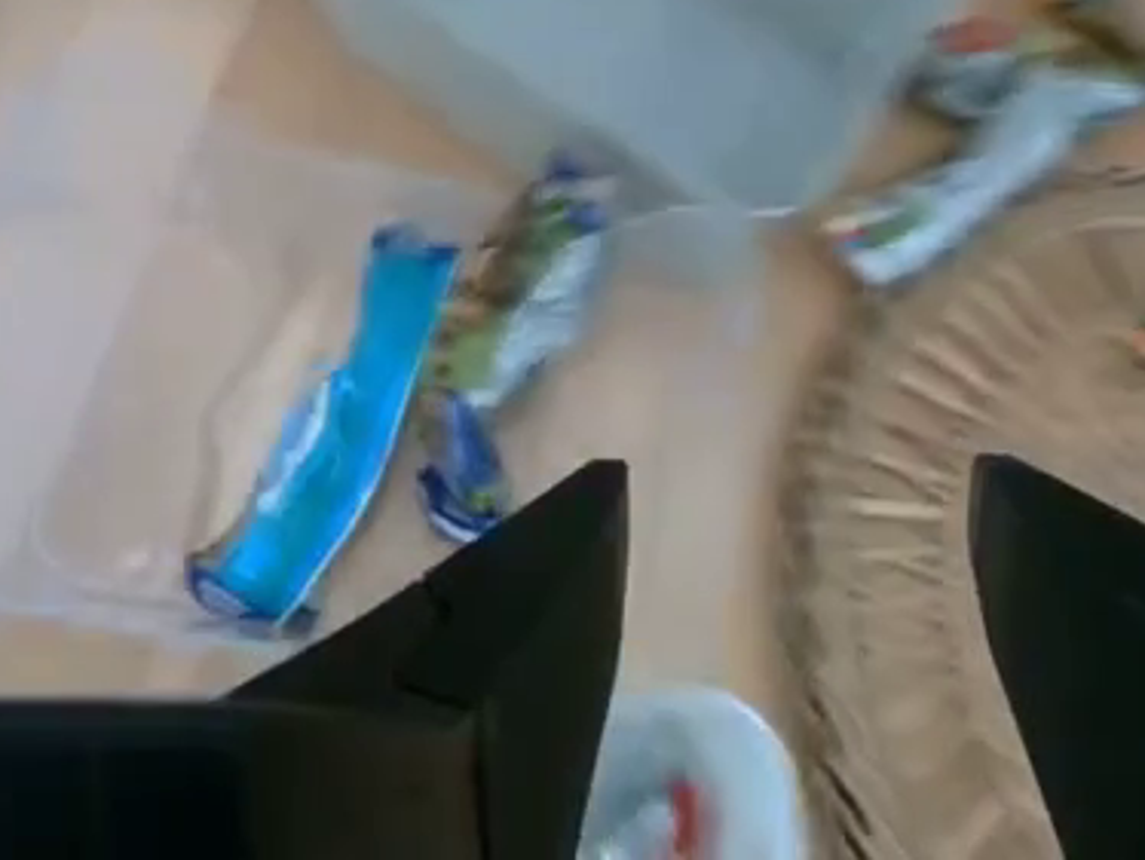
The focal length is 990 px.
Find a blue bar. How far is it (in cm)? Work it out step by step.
Location: (335, 414)
Opposite edges: (232, 619), (441, 246)
Span in the image = sqrt((441 - 232)**2 + (619 - 246)**2) = 428 px
Actual span ~ 13.0 cm
Distance from the camera = focal length * actual span / span in the image = 990 * 13.0 / 428 = 30.1 cm
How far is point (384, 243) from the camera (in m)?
0.324
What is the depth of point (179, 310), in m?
0.329
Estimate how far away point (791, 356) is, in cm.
38.0
